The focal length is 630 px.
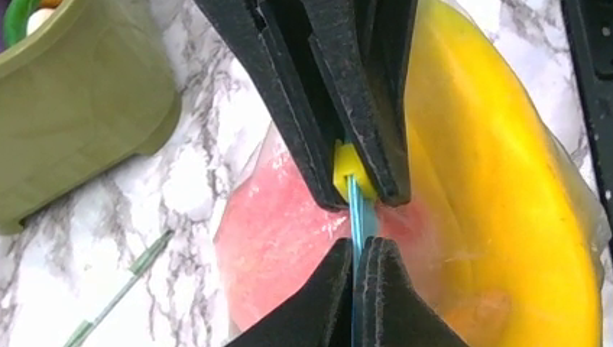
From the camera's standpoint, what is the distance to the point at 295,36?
0.465 ft

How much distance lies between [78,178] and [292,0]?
47.4 cm

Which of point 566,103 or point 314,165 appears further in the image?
point 566,103

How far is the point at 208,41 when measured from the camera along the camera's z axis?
63.9 cm

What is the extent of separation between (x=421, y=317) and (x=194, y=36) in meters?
0.592

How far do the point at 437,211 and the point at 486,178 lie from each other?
0.060 ft

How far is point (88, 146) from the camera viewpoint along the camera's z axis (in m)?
0.544

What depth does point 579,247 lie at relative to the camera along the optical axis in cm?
16.8

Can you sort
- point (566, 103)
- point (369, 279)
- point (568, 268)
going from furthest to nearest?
point (566, 103)
point (568, 268)
point (369, 279)

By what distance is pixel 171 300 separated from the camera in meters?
0.507

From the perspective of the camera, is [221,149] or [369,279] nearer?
[369,279]

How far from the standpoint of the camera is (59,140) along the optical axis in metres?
0.526

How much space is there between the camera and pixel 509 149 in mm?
179

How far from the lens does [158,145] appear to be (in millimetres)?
588

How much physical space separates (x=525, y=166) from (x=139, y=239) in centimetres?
42.7

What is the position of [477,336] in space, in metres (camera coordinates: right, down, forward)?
(0.049, 0.047, 0.174)

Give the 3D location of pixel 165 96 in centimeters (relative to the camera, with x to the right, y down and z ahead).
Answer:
(-12.2, -6.8, 57.4)

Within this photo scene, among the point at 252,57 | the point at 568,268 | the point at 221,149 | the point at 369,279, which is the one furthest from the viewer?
the point at 221,149

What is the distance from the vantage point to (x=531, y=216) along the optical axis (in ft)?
0.572

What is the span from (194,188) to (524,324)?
41.3 cm

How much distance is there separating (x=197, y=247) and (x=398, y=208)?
37.3 cm

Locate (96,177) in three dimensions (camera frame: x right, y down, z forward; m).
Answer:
(-0.190, 0.003, 0.604)

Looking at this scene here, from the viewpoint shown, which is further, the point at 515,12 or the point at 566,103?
the point at 515,12
